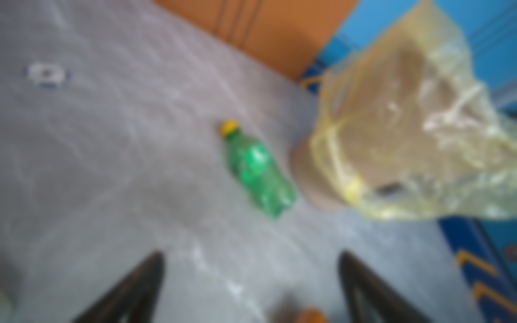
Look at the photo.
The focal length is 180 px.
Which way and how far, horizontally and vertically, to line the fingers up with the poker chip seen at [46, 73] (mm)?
left: 269 mm, up: 74 mm
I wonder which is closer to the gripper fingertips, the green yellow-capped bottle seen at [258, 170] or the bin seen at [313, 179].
the green yellow-capped bottle
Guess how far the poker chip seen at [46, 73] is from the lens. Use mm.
240 mm
